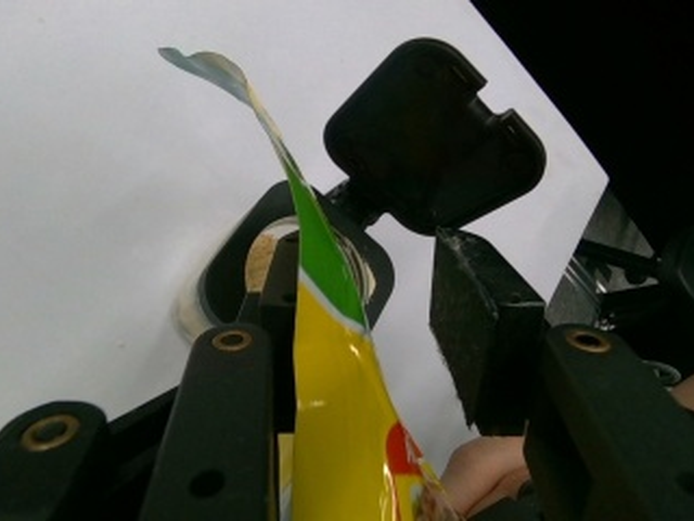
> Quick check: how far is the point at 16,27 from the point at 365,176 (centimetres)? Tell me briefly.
Approximately 20.4 cm.
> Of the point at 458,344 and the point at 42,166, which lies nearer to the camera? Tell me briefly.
Going with the point at 458,344.
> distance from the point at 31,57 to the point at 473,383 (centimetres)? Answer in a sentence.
The distance is about 27.7 cm.
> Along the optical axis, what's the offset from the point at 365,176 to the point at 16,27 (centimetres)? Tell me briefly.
About 3.3 cm.
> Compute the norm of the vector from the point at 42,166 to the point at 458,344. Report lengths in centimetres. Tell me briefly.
About 23.4 cm apart.
